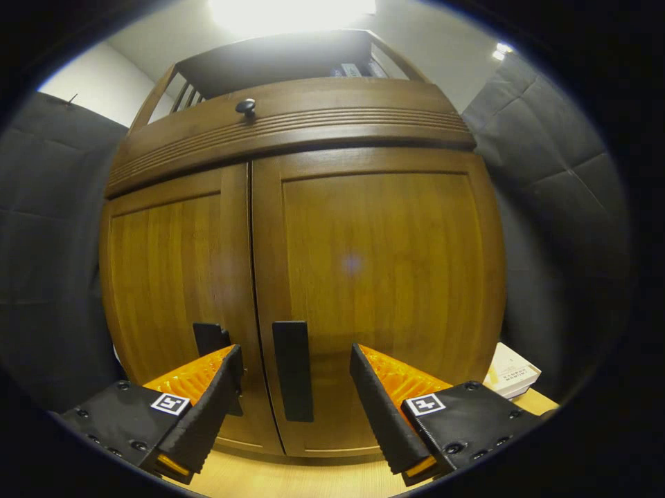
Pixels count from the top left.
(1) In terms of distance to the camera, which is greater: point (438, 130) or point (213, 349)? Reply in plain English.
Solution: I think point (438, 130).
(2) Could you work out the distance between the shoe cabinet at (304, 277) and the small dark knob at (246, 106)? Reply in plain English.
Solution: That's roughly 24.4 cm.
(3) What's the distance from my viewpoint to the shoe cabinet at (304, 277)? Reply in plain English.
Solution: Estimated at 20.9 cm.
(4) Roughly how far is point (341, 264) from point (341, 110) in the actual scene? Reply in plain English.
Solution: I'd say 20.8 cm.
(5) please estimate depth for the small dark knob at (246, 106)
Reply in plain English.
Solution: 20.7 cm, roughly.
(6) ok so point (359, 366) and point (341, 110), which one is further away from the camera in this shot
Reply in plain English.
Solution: Farther: point (341, 110)
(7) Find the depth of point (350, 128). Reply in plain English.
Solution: Maybe 21.7 cm.
